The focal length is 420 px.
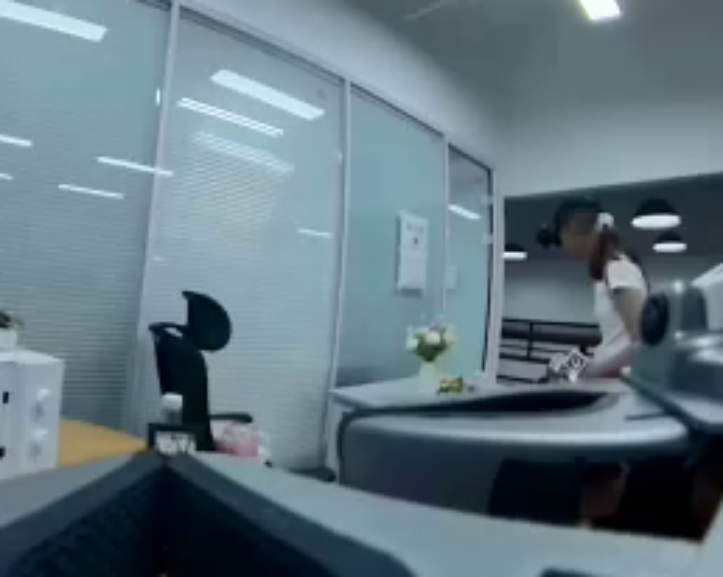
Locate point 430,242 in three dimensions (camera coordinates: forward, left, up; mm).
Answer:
(3074, -473, 310)

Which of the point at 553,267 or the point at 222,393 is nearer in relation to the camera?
the point at 222,393

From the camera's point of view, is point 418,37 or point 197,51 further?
point 418,37

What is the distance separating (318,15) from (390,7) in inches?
35.11

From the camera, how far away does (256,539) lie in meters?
0.076

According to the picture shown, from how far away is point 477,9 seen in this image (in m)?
3.383

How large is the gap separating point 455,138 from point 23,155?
3.143 meters

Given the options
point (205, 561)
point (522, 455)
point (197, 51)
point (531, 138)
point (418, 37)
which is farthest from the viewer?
point (531, 138)

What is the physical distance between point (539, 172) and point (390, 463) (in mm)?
4251

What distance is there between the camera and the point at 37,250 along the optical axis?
108.8 cm

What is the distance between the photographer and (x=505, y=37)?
12.463ft

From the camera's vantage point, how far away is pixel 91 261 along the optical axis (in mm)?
1244

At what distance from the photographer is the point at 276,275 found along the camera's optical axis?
1.935 m

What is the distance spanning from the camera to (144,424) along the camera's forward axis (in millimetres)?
1436

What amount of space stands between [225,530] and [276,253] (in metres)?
1.897

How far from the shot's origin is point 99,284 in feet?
4.173

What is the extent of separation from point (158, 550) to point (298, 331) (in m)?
1.990

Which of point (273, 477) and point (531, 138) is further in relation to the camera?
point (531, 138)

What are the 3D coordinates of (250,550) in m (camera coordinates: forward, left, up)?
(0.076, 0.018, -0.052)

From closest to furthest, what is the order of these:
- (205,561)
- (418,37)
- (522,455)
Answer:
(205,561) → (522,455) → (418,37)

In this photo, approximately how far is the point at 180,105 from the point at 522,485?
1.762m

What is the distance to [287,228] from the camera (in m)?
1.988

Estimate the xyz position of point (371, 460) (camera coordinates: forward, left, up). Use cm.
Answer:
(13.1, -0.5, -5.2)
